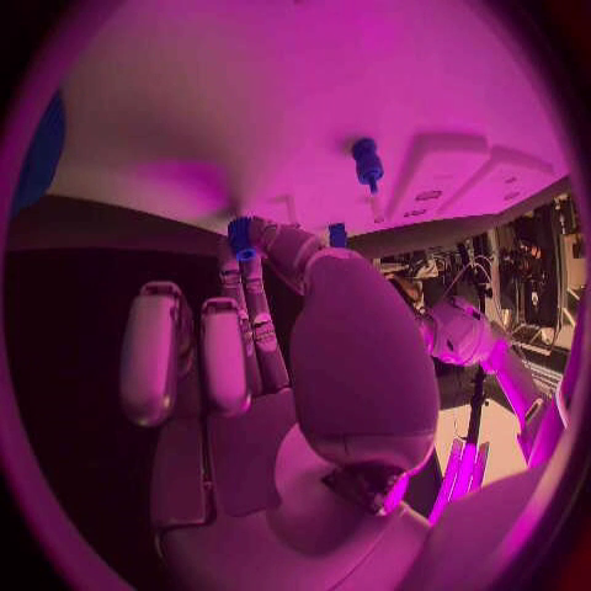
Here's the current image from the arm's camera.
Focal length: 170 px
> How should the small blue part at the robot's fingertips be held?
Gently, with a light pinch
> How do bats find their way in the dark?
Many bats make high-pitched sounds and listen for the echoes.
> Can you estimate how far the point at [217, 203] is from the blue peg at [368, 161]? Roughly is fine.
Around 9 cm
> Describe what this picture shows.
A robot hand pinches a small blue part near a pale surface with other blue parts, under pink light, with a cluttered room behind.
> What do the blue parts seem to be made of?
Plastic, by the look of it
